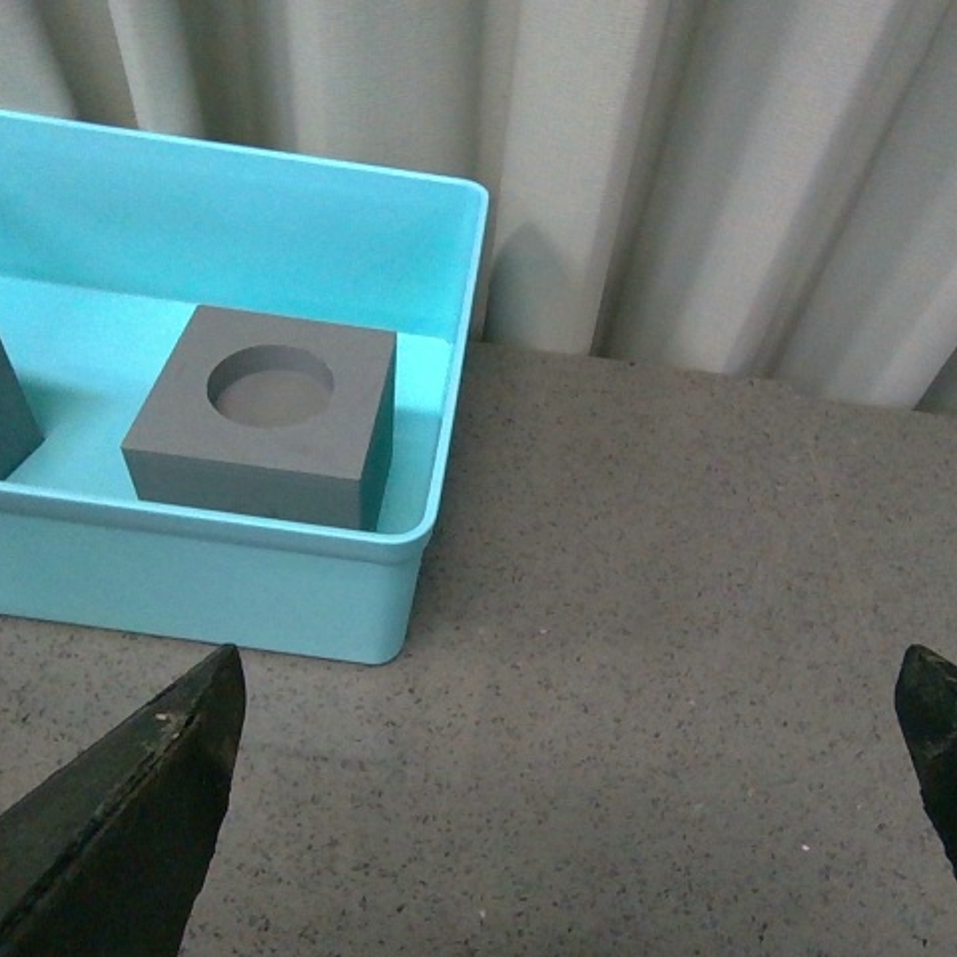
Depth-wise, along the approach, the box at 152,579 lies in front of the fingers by 15.4 centimeters.
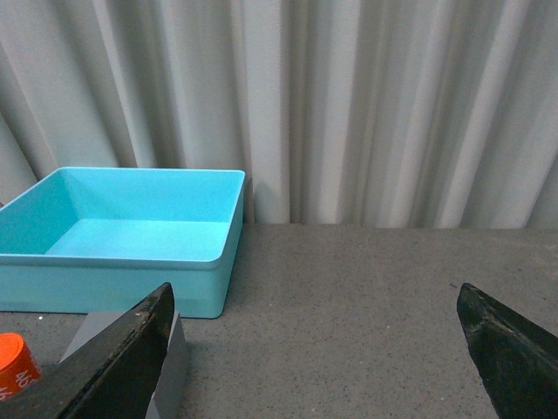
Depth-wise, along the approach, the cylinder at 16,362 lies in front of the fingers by 11.2 centimeters.
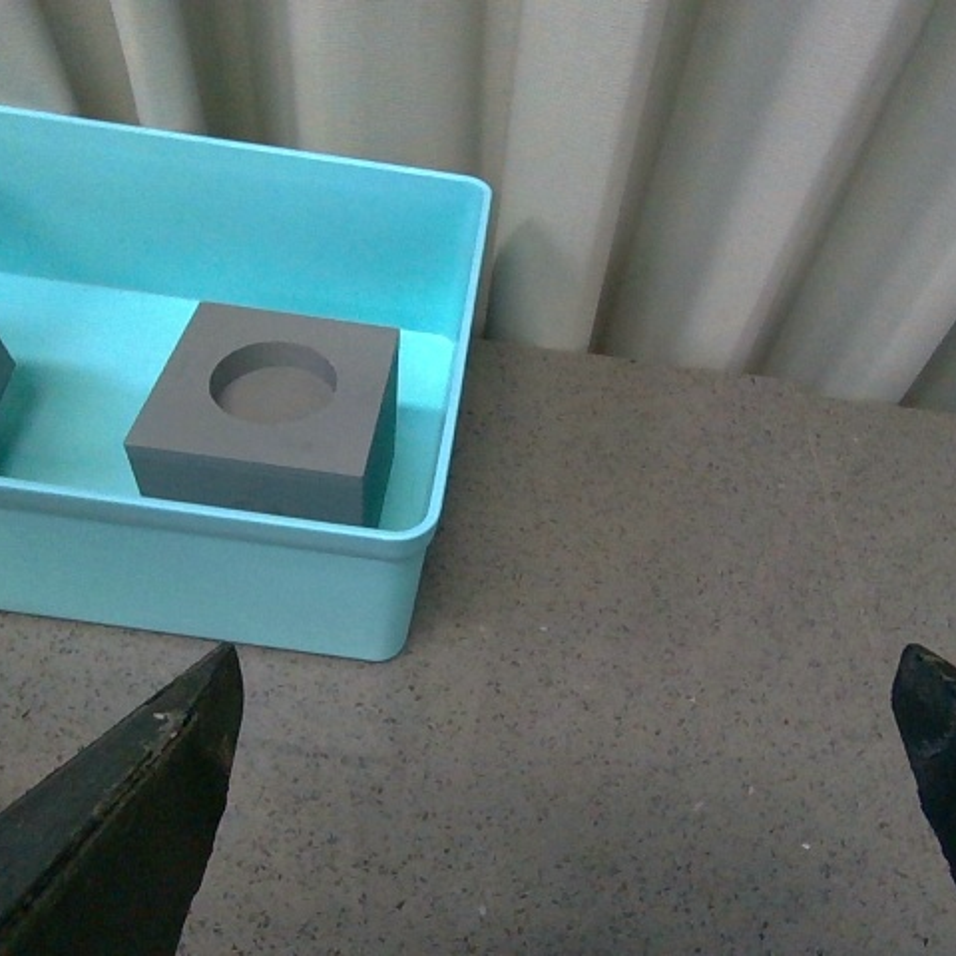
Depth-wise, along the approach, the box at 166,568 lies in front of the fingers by 15.2 centimeters.
